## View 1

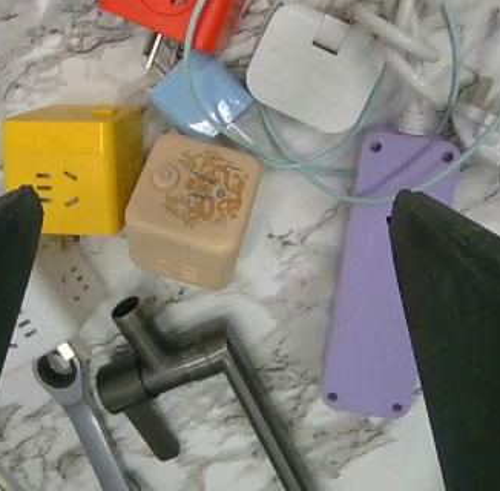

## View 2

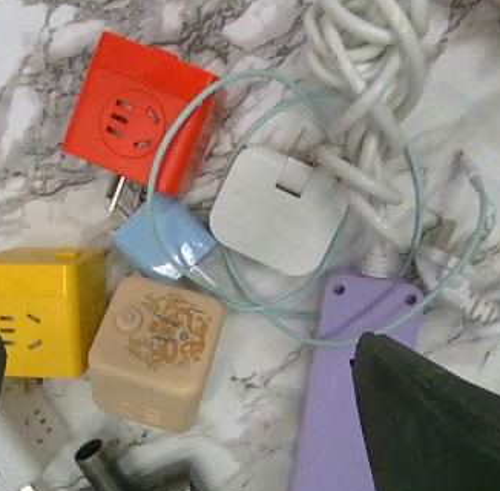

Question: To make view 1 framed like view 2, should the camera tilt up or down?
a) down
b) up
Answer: b)

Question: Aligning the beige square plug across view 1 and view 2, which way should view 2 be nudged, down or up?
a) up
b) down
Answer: a)

